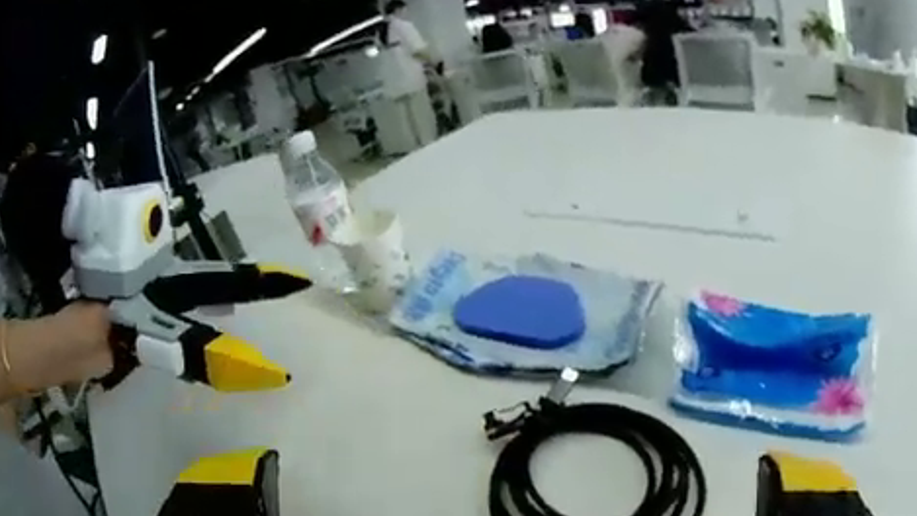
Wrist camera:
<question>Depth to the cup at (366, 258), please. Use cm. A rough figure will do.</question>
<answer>35cm</answer>
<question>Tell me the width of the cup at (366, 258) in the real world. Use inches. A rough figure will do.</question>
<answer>2in</answer>
